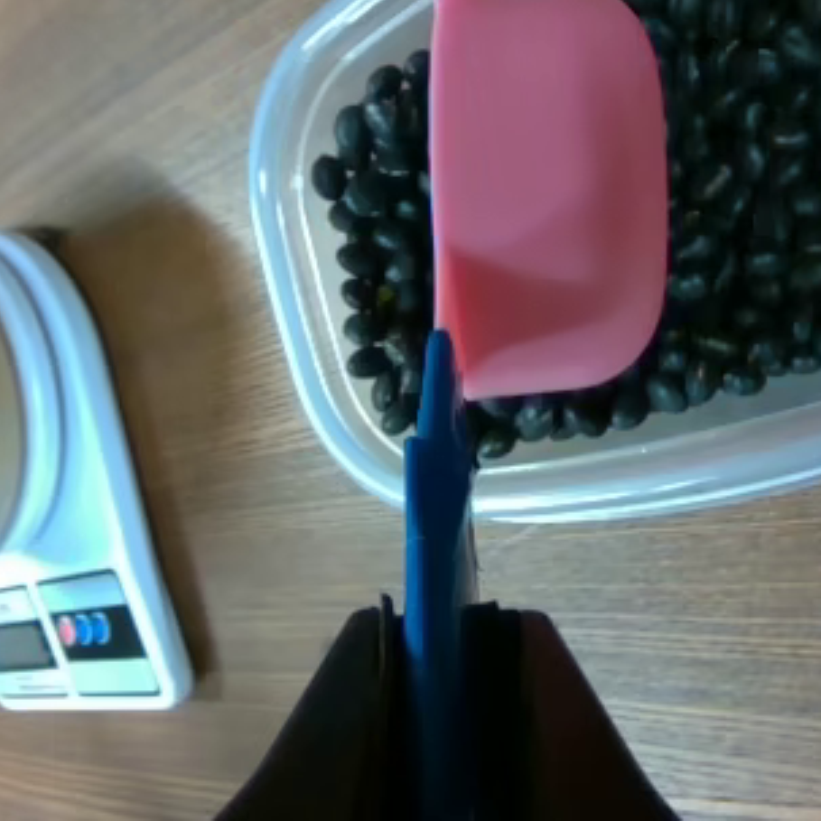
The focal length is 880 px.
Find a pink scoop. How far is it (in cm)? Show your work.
Position in the image: (548, 101)
Endpoints: (433, 187), (666, 181)
Size in the image = sqrt((666 - 433)^2 + (187 - 181)^2) = 233 px
Actual size ≈ 3.6 cm
Distance = focal length * actual size / size in the image = 880 * 3.6 / 233 = 13.6 cm
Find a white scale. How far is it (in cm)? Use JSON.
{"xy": [60, 592], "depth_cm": 37.6}
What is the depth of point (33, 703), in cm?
41.3
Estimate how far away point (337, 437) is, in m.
0.201
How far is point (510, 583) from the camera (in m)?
0.267
